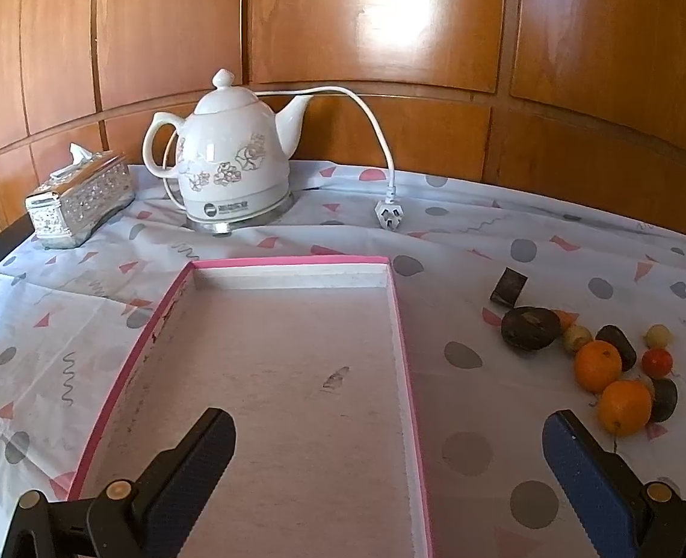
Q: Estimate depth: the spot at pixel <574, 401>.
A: 8.5 inches.
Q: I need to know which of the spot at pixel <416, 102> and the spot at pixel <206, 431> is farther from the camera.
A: The spot at pixel <416, 102>.
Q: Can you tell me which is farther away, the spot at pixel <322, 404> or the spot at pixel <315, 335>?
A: The spot at pixel <315, 335>.
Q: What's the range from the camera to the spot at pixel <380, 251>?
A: 14.3 inches.
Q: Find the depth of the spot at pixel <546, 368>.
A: 9.6 inches.
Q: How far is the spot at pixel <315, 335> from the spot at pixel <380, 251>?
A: 4.9 inches.
